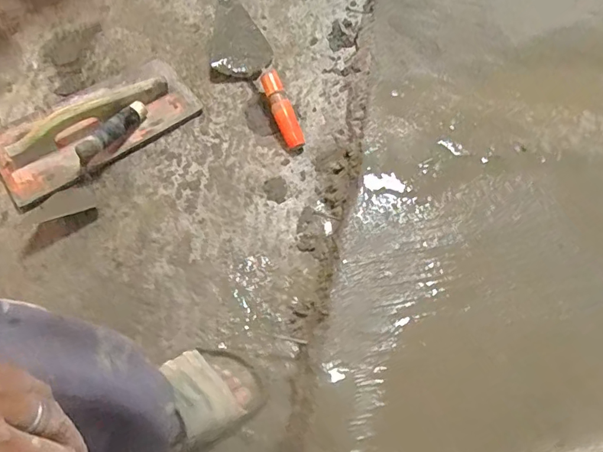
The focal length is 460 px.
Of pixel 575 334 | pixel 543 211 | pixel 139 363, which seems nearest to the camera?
pixel 139 363

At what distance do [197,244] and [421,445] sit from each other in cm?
40.5

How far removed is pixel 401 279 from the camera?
2.028 ft

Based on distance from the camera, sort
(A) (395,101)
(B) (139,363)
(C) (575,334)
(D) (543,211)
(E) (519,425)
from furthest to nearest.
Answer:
(A) (395,101)
(D) (543,211)
(C) (575,334)
(E) (519,425)
(B) (139,363)

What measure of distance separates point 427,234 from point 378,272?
0.307ft

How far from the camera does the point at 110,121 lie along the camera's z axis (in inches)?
28.62

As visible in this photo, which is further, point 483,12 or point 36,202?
point 483,12

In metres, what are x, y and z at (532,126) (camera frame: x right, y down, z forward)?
(0.360, -0.155, 0.747)

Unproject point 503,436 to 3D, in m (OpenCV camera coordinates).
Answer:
(0.229, 0.241, 0.529)

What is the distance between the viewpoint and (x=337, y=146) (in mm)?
769

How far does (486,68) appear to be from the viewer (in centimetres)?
79.8

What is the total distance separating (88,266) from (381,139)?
0.48 m

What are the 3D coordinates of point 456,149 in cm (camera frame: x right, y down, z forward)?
(22.8, -11.2, 69.8)

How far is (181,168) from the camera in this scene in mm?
755

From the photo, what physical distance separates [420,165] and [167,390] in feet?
1.54

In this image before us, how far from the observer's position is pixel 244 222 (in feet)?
2.35

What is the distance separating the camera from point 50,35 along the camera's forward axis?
2.964ft

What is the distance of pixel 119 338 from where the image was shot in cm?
43.4

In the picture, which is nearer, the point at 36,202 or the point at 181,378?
the point at 181,378

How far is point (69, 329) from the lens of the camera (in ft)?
1.13

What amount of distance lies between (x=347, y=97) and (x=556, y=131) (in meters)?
0.34

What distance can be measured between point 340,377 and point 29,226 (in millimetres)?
511

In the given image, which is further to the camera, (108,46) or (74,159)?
(108,46)
